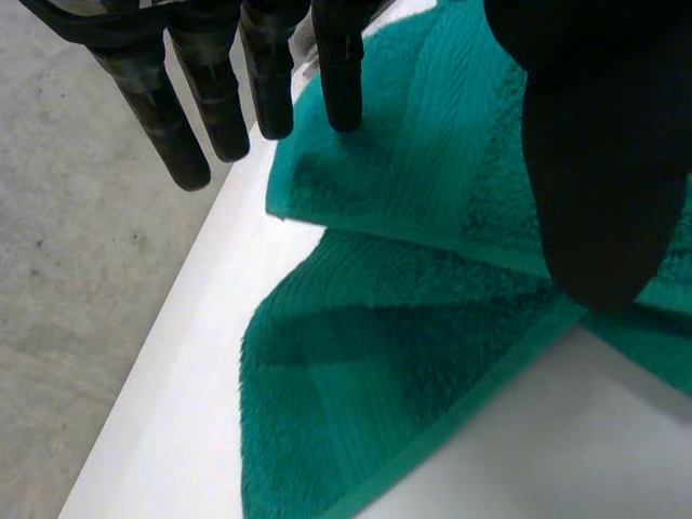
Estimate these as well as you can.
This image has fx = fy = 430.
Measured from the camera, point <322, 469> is 17.5 cm away.
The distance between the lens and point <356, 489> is 16.1 cm.
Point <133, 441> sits 37.6 cm from the camera.
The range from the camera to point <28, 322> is 48.7 cm.
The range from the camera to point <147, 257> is 61.6 cm.
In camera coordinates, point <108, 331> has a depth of 54.3 cm.
